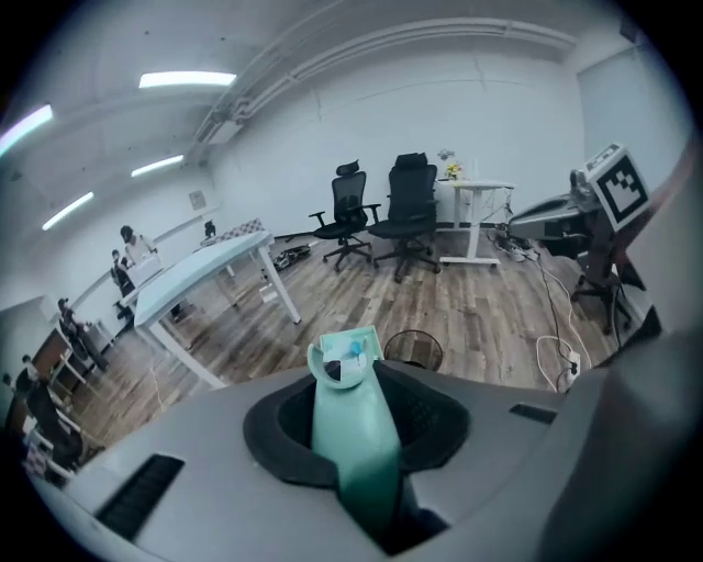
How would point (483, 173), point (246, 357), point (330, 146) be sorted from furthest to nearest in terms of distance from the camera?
point (330, 146)
point (483, 173)
point (246, 357)

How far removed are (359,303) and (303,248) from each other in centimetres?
168.0

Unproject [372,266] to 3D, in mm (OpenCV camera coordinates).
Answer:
(222, -159, 1788)

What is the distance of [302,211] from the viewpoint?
3317mm

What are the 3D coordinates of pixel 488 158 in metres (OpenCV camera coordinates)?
(1.843, -1.666, 1.563)

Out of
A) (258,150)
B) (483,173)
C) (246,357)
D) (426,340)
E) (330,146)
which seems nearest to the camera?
(426,340)

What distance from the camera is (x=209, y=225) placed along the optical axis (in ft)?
9.712

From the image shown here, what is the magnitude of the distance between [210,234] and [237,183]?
65.59 inches

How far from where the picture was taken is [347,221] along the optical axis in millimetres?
2047

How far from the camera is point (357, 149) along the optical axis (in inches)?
87.74

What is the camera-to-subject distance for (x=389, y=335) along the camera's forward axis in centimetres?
101.5

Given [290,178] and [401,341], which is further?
[290,178]

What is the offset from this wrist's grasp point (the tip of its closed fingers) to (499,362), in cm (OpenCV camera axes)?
(77.5, 38.6, 55.0)

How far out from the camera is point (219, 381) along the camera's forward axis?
2.239 feet

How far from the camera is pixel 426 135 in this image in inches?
68.74

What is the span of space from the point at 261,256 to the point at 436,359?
1.192 m

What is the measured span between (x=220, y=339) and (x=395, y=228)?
6.327ft

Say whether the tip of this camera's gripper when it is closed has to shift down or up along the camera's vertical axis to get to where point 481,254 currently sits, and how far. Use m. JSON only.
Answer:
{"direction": "up", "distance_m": 0.344}

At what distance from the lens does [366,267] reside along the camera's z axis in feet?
5.944

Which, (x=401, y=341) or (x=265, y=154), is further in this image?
(x=265, y=154)

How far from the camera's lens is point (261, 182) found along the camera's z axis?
3.267 m

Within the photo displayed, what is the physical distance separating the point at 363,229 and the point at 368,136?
64.32 inches

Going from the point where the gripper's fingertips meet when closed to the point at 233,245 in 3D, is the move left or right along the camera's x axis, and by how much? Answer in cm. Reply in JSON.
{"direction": "left", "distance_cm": 70.8}

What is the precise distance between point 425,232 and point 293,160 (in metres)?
2.991

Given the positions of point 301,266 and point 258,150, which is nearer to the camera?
point 301,266

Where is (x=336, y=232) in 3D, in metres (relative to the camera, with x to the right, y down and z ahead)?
(-0.167, -0.512, 1.697)

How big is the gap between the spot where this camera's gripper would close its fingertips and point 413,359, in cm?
88.5
